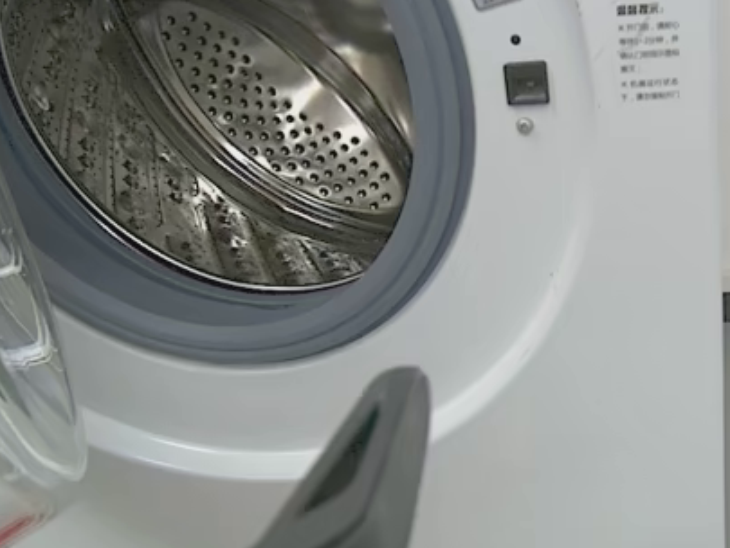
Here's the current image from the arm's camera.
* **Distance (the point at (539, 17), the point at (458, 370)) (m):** 0.219
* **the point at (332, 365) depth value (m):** 0.587
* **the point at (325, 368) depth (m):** 0.590
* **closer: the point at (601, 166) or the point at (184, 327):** point at (601, 166)
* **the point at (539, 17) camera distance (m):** 0.446
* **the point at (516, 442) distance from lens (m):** 0.548
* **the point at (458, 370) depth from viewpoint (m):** 0.554
